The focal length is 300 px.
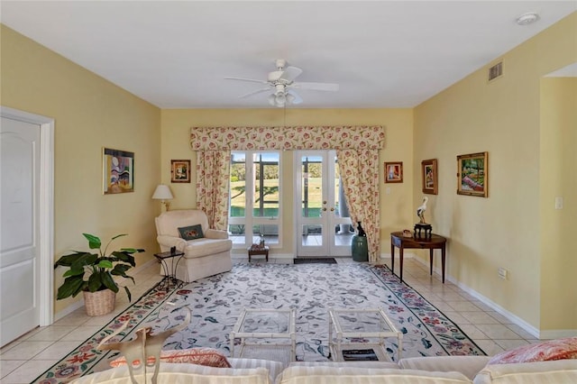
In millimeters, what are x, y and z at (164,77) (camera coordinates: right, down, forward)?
(-1591, -1475, 3816)

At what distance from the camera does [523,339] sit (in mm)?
2707

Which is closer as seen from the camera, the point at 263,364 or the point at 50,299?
the point at 263,364

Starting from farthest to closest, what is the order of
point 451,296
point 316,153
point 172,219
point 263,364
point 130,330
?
point 316,153 > point 172,219 > point 451,296 > point 130,330 > point 263,364

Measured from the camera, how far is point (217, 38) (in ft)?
9.12

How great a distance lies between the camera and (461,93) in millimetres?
3980

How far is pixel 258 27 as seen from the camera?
259 centimetres

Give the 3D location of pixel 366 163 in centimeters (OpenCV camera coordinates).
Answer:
(144, -52, 548)

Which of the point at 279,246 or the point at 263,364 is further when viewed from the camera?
the point at 279,246

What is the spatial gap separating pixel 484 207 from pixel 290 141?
3.18 metres

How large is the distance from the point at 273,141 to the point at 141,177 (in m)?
2.30

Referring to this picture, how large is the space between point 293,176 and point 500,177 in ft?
10.6

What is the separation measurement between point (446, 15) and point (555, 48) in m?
1.04

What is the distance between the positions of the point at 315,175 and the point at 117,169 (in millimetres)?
3305

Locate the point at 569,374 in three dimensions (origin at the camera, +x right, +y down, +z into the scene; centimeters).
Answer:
(88, 58, 94)

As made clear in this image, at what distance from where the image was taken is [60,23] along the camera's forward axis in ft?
8.32

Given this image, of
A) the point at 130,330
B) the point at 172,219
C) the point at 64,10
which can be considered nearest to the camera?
the point at 64,10

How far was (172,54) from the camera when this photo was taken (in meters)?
3.14

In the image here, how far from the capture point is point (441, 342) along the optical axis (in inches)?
104

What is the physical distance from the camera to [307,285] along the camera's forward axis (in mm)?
4160

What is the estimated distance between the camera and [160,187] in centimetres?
507

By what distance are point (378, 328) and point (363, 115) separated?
385cm

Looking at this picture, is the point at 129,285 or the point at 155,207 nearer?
the point at 129,285
